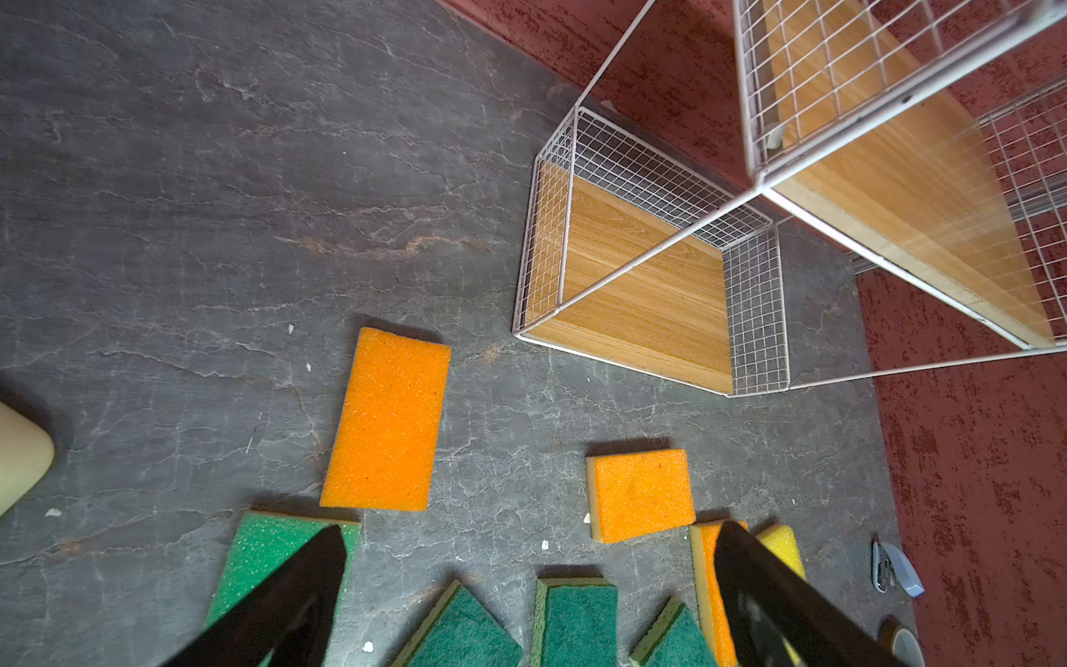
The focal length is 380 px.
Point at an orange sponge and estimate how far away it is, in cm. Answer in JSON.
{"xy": [379, 471], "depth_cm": 26.4}
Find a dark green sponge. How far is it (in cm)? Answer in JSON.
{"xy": [672, 645], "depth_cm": 33.8}
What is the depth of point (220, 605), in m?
0.210
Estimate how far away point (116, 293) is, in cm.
23.6
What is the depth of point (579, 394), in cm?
37.8
